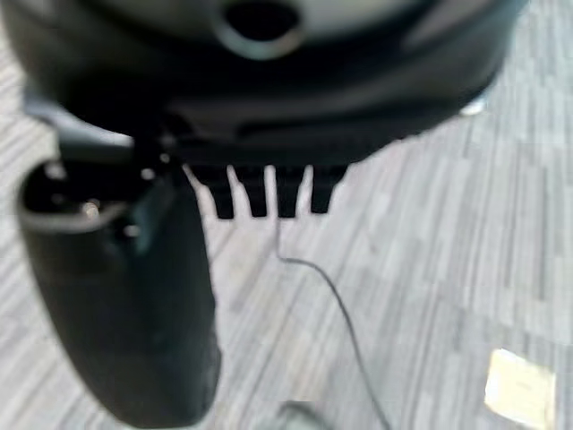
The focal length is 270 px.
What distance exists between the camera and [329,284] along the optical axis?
2.246 ft

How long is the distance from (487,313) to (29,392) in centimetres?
105.5

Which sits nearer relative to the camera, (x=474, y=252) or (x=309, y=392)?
(x=309, y=392)

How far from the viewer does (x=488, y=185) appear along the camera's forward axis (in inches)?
32.84

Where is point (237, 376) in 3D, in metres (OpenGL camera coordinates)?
(-0.102, -0.329, -0.580)

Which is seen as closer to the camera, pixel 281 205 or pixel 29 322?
pixel 281 205

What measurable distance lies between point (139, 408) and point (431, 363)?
0.646 m

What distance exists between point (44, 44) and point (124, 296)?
0.054m

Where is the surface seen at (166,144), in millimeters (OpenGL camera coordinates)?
(-28, 18, -63)

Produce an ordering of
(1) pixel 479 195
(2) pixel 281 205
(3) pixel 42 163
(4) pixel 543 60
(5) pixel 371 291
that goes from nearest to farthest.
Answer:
(3) pixel 42 163 < (2) pixel 281 205 < (5) pixel 371 291 < (1) pixel 479 195 < (4) pixel 543 60

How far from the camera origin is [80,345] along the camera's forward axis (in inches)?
2.95

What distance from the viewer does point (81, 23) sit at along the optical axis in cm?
4.2

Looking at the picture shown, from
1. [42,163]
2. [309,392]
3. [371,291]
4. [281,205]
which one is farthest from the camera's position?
[371,291]

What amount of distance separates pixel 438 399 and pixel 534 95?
3.798ft

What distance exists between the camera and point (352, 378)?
562 millimetres

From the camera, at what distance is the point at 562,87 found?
40.48 inches

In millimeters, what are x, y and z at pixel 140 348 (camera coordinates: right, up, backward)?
(-42, -36, -78)

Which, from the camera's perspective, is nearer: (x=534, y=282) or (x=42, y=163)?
(x=42, y=163)

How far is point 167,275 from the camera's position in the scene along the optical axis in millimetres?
73

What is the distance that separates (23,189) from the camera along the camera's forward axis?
6.3 centimetres

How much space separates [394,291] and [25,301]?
972 mm

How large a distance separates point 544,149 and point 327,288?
34.85 inches

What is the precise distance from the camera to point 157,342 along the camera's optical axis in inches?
3.08
